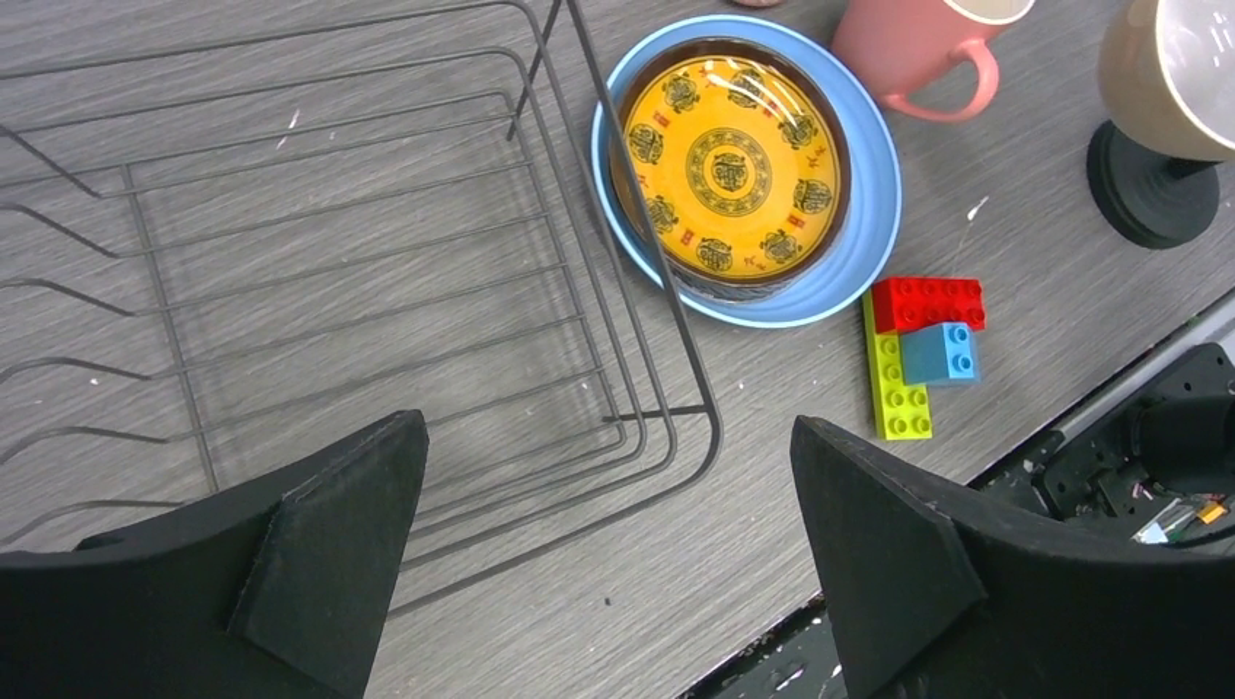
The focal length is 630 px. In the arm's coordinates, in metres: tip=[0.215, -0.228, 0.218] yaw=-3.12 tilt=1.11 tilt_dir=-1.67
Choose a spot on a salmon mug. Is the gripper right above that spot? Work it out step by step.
Salmon mug: pixel (906, 40)
Where the gripper would land: (523, 466)
Error right in the image ~ 0.209 m
Error up in the image ~ 0.244 m
Image right, in the arm's axes = (cos(yaw), sin(yaw)) = (cos(-3.12), sin(-3.12)) = (-1.000, -0.022)
Image up, in the arm's axes = (-sin(yaw), cos(yaw)) = (0.022, -1.000)
Move = error right * image right + error up * image up = 0.209 * (-1.000, -0.022) + 0.244 * (0.022, -1.000) = (-0.204, -0.249) m
Target = tip + move = (0.215, -0.228) + (-0.204, -0.249) = (0.011, -0.477) m
Length of the move = sqrt((-0.204)**2 + (-0.249)**2) = 0.322 m
Lined up (within 0.02 m)? 0.322 >= 0.02, so no
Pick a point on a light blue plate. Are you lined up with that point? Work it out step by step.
Light blue plate: pixel (833, 283)
Where the gripper would land: (523, 466)
Error right in the image ~ 0.182 m
Error up in the image ~ 0.109 m
Image right, in the arm's axes = (cos(yaw), sin(yaw)) = (cos(-3.12), sin(-3.12)) = (-1.000, -0.022)
Image up, in the arm's axes = (-sin(yaw), cos(yaw)) = (0.022, -1.000)
Move = error right * image right + error up * image up = 0.182 * (-1.000, -0.022) + 0.109 * (0.022, -1.000) = (-0.180, -0.113) m
Target = tip + move = (0.215, -0.228) + (-0.180, -0.113) = (0.035, -0.341) m
Length of the move = sqrt((-0.180)**2 + (-0.113)**2) = 0.213 m
Lined up (within 0.02 m)? 0.213 >= 0.02, so no
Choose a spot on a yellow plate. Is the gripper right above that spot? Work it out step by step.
Yellow plate: pixel (734, 141)
Where the gripper would land: (523, 466)
Error right in the image ~ 0.119 m
Error up in the image ~ 0.192 m
Image right, in the arm's axes = (cos(yaw), sin(yaw)) = (cos(-3.12), sin(-3.12)) = (-1.000, -0.022)
Image up, in the arm's axes = (-sin(yaw), cos(yaw)) = (0.022, -1.000)
Move = error right * image right + error up * image up = 0.119 * (-1.000, -0.022) + 0.192 * (0.022, -1.000) = (-0.115, -0.195) m
Target = tip + move = (0.215, -0.228) + (-0.115, -0.195) = (0.100, -0.423) m
Length of the move = sqrt((-0.115)**2 + (-0.195)**2) = 0.226 m
Lined up (within 0.02 m)? 0.226 >= 0.02, so no
